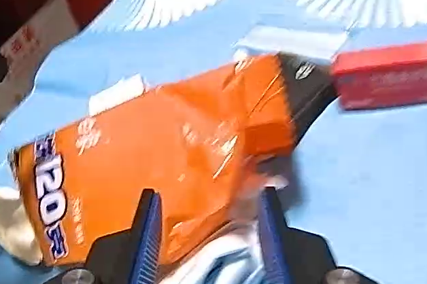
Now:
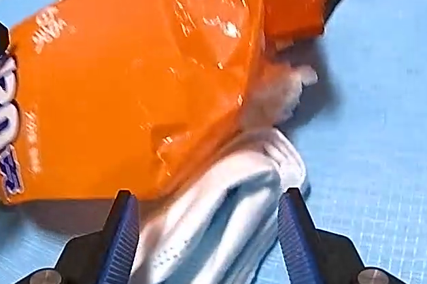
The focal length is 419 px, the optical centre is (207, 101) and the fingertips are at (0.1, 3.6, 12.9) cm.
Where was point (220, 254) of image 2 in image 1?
out of view
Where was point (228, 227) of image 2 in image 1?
[216, 283]
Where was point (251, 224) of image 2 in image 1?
[232, 283]
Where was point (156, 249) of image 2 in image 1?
out of view
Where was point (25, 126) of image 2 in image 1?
[71, 208]
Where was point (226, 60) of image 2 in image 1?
[220, 170]
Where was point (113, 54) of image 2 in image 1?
[139, 164]
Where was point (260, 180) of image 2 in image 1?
[239, 253]
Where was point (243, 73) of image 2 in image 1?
[231, 181]
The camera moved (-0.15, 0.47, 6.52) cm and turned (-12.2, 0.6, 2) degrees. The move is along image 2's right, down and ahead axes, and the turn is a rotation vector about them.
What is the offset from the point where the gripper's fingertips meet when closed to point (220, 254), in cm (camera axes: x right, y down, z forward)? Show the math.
Match in image 1: out of view, so can't triangulate
Depth by eye ≈ 12.4 cm
Right of the camera ≈ 0.4 cm
Down from the camera ≈ 4.7 cm
From the fingertips = (right, down, depth) − fingertips = (0.4, 4.7, 12.4) − (0.1, 3.6, 12.9) = (0.3, 1.1, -0.5) cm
Between the fingers? yes
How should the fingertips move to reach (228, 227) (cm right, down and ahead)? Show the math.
Match in image 1: (216, 283)
Lens distortion: too large to triangulate
Depth by eye ≈ 12.6 cm
Right of the camera = (x − centre x) × depth ÷ focal length = (228 − 207) × 12.6 ÷ 419 = 0.6 cm
Down from the camera = (y − centre y) × depth ÷ focal length = (227 − 101) × 12.6 ÷ 419 = 3.8 cm
From the fingertips = (right, down, depth) − fingertips = (0.6, 3.8, 12.6) − (0.1, 3.6, 12.9) = (0.5, 0.2, -0.3) cm
Between the fingers? yes
